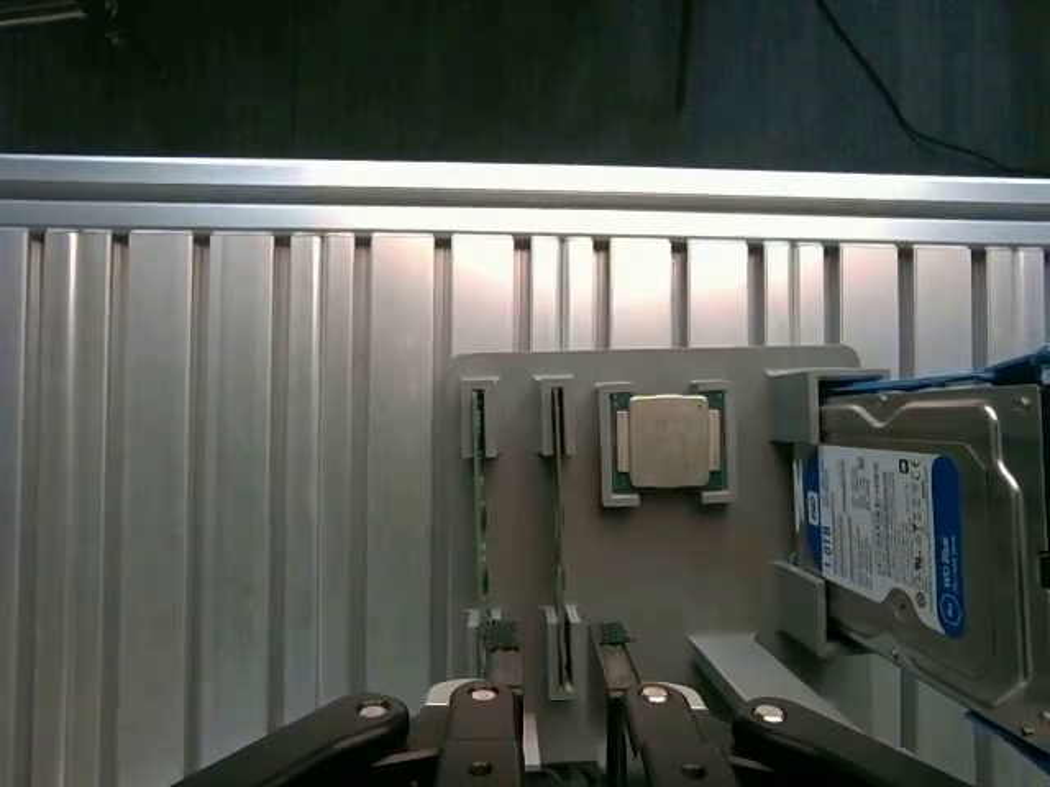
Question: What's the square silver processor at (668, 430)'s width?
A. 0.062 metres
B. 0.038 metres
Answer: B. 0.038 metres

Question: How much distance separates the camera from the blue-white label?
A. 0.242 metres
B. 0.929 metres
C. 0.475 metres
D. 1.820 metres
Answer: A. 0.242 metres

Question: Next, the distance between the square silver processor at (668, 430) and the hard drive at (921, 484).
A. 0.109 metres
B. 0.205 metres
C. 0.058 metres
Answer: A. 0.109 metres

